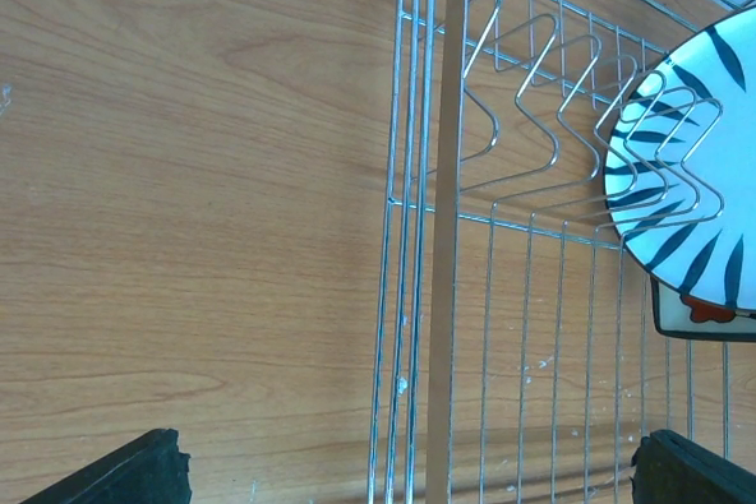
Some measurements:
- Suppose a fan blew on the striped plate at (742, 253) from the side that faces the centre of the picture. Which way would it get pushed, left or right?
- Right
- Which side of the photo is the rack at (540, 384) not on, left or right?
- Left
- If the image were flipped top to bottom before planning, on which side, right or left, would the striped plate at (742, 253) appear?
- Right
